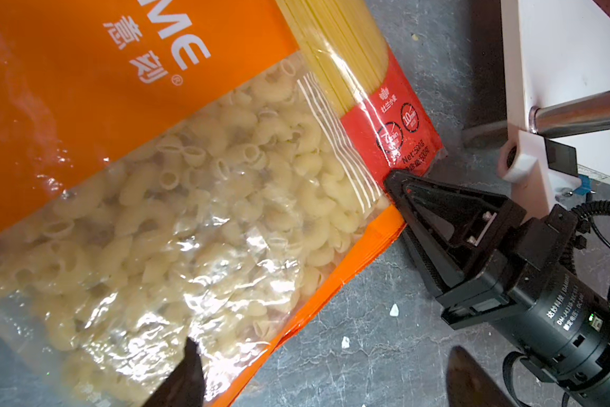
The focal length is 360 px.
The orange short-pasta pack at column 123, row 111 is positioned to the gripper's left.
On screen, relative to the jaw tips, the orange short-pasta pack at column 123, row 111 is higher.
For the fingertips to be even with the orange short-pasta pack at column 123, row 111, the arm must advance 79 millimetres.
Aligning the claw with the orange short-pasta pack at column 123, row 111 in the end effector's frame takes 81 millimetres to the left and 41 millimetres up.
